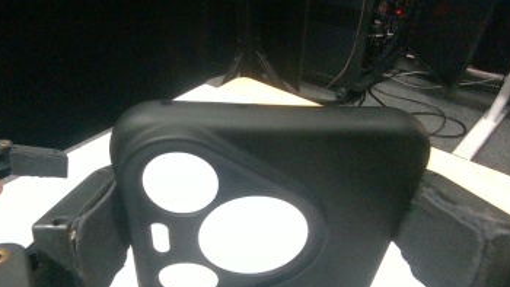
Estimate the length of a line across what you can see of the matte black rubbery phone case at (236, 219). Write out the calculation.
Physical size ≈ 7.0 cm
Edge pixels: (128, 219), (401, 219)
Size in pixels = 401 − 128 = 273 px
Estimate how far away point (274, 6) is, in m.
1.377
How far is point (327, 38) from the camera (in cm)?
146.7
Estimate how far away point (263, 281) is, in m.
0.087
